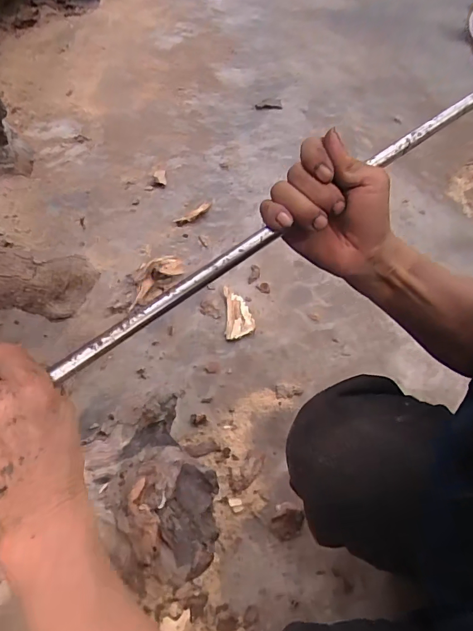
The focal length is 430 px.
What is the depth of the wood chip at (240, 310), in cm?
96.4
